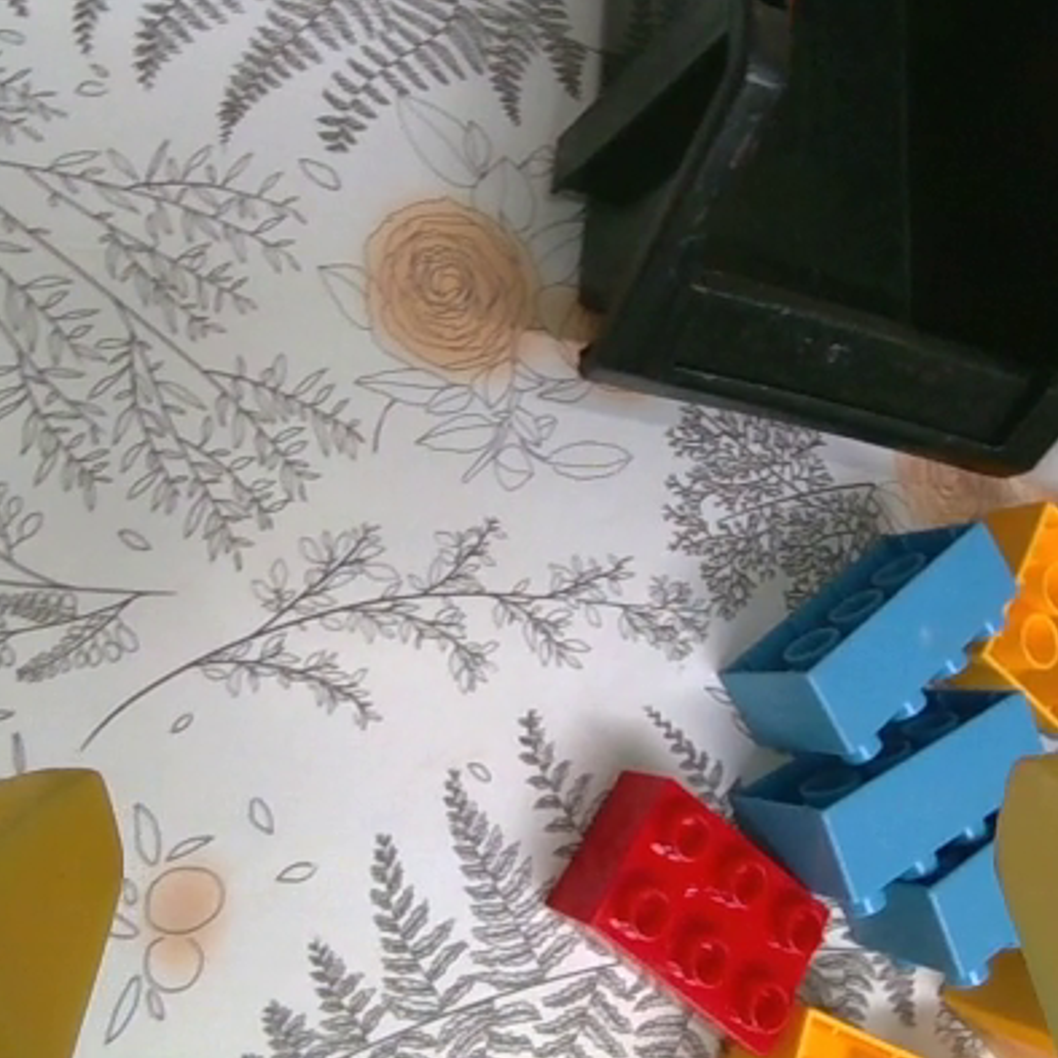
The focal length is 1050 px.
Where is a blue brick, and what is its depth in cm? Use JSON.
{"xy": [844, 667], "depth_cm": 21.2}
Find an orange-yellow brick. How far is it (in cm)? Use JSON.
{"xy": [1048, 643], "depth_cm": 25.2}
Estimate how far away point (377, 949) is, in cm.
19.2
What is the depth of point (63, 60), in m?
0.202
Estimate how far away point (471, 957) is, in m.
0.199
